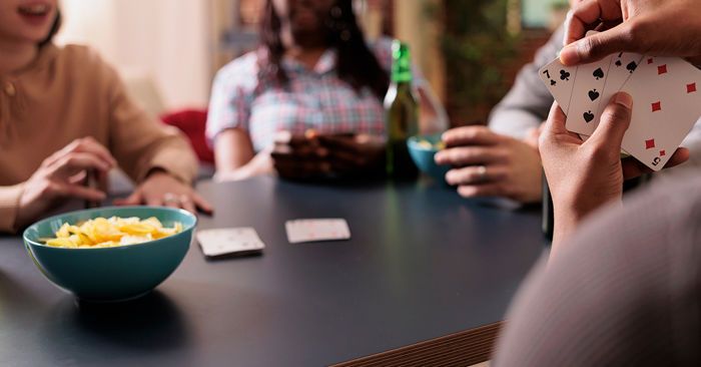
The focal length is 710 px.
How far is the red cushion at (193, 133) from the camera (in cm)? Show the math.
Edge pixels: (204, 109), (204, 163)
Real size ≈ 21.5 cm
Size in pixels = 163 - 109 = 54 px
Distance from the camera = focal length × real size / size in pixels = 710 × 21.5 / 54 = 282.7 cm
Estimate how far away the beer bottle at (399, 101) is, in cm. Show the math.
Edge pixels: (397, 39), (403, 180)
Real size ≈ 32.5 cm
Size in pixels = √((403 - 397)² + (180 - 39)²) = 141 px
Distance from the camera = focal length × real size / size in pixels = 710 × 32.5 / 141 = 163.7 cm
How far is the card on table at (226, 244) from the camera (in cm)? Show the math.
Edge pixels: (198, 244), (259, 237)
Real size ≈ 9.5 cm
Size in pixels = √((259 - 198)² + (244 - 237)²) = 61 px
Distance from the camera = focal length × real size / size in pixels = 710 × 9.5 / 61 = 110.6 cm
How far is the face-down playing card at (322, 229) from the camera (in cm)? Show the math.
Edge pixels: (286, 232), (349, 227)
Real size ≈ 10.5 cm
Size in pixels = √((349 - 286)² + (232 - 227)²) = 63 px
Distance from the camera = focal length × real size / size in pixels = 710 × 10.5 / 63 = 118.3 cm
